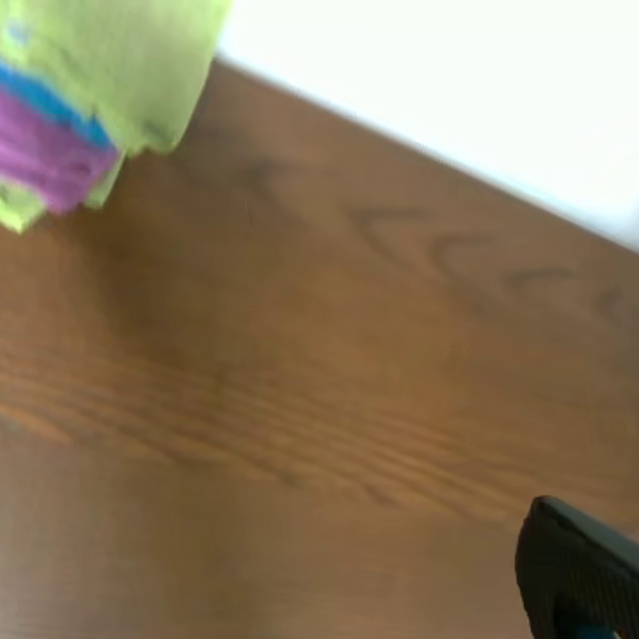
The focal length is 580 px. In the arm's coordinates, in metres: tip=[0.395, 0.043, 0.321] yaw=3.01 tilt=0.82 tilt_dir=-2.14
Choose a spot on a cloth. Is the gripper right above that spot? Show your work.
Cloth: at (121, 52)
Where the gripper would land: (41, 488)
Offset right in the picture ≈ 0.007 m
Offset up in the picture ≈ 0.249 m
Picture right, in the arm's axes = (cos(yaw), sin(yaw)) = (cos(3.01), sin(3.01)) = (-0.991, 0.131)
Picture up, in the arm's axes = (-sin(yaw), cos(yaw)) = (-0.131, -0.991)
Move = offset right · picture right + offset up · picture up = 0.007 · (-0.991, 0.131) + 0.249 · (-0.131, -0.991) = (-0.040, -0.246) m
Target = tip + move = (0.395, 0.043) + (-0.040, -0.246) = (0.355, -0.203) m
Distance to move = √((-0.040)² + (-0.246)²) = 0.249 m
Lined up (within 0.02 m)? 0.249 ≥ 0.02, so no
